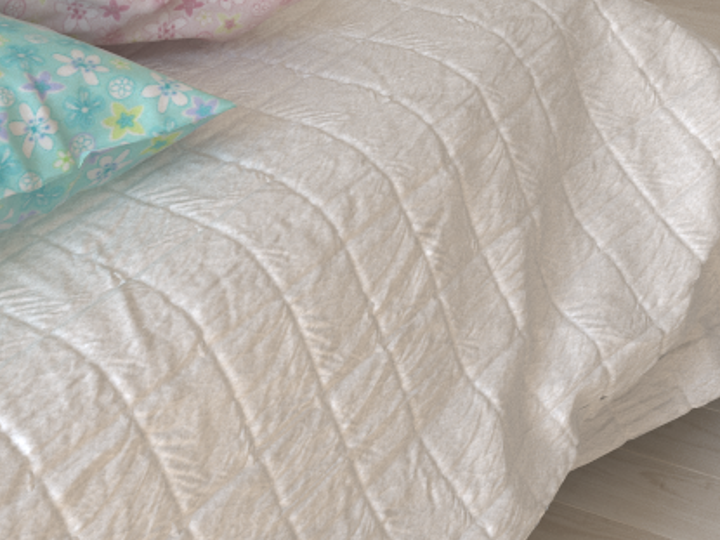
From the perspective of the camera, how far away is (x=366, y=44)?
4.41 feet

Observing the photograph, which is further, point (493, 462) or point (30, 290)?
point (493, 462)

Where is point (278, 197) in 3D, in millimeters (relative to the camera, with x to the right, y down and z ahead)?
(-60, -54, 1128)

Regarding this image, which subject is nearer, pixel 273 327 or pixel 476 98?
pixel 273 327

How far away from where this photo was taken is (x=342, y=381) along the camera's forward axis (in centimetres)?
112

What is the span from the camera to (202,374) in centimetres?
101

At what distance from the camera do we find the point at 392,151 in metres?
1.21

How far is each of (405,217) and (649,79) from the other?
1.33 feet

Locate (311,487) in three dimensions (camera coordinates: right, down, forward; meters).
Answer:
(-0.03, 0.15, 1.08)

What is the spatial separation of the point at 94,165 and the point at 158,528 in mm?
282

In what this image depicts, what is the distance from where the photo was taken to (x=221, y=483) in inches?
39.8

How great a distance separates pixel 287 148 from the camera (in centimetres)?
118

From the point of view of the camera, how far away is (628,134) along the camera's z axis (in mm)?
1463

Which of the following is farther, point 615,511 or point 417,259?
point 615,511

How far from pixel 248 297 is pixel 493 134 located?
343mm

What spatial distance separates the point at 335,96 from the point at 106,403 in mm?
403

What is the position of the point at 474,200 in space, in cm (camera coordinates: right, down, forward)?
(10, -6, 128)

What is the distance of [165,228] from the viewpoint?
1.08 m

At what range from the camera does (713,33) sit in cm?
262

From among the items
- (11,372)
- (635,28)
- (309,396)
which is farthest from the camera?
(635,28)

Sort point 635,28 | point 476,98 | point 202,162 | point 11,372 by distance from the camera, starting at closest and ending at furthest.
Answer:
point 11,372
point 202,162
point 476,98
point 635,28

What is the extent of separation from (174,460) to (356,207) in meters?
0.27

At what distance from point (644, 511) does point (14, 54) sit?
83 cm
